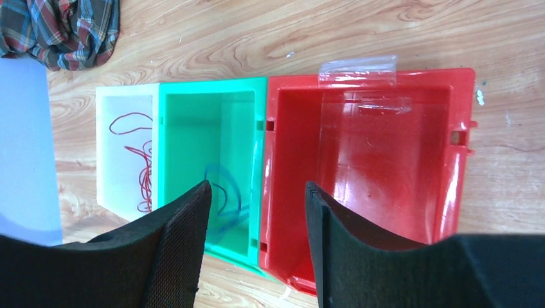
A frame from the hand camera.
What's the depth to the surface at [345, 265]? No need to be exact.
Looks like 7 centimeters.

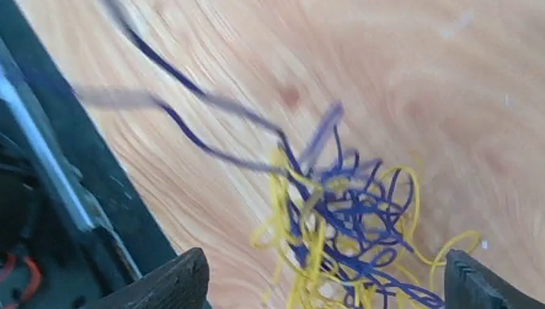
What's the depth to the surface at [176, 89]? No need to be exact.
Looks like 37 centimeters.

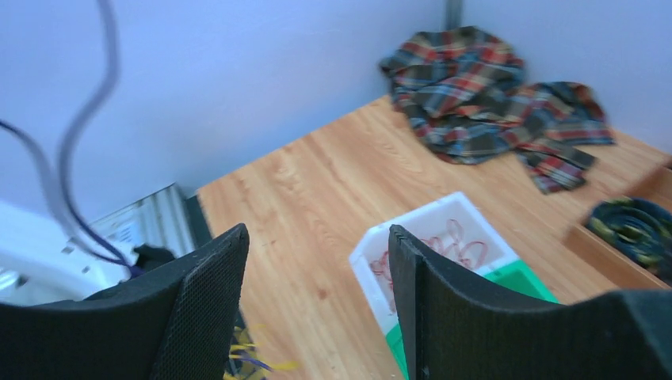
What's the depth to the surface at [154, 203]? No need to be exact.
Looks like 69 centimeters.

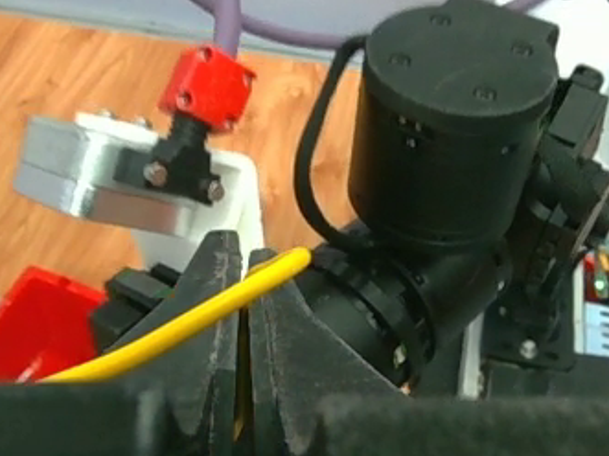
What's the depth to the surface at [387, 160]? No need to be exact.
Looks like 24 centimeters.

